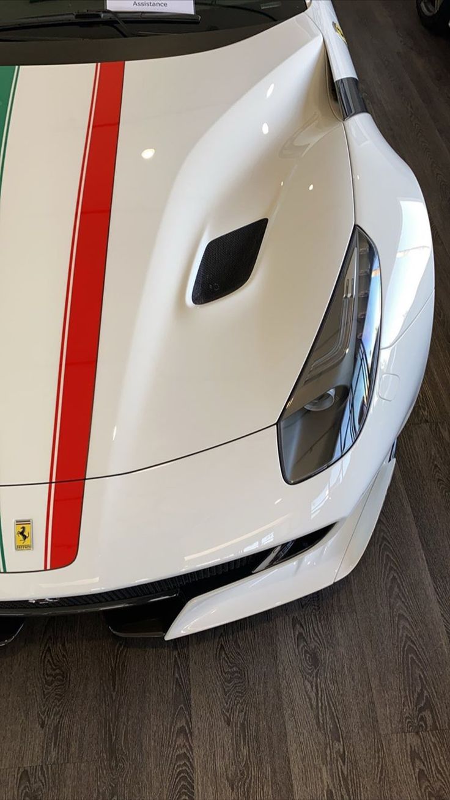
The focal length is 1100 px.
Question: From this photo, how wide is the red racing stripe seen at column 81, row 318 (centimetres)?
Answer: roughly 7.3 centimetres

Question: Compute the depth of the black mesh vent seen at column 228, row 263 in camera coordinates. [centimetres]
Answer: roughly 262.2 centimetres

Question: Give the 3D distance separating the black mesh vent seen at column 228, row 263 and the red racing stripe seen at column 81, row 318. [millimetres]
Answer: roughly 383 millimetres

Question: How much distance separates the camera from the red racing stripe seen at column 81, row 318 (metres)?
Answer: roughly 2.510 metres

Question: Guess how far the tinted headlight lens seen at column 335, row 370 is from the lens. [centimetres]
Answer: roughly 242.8 centimetres

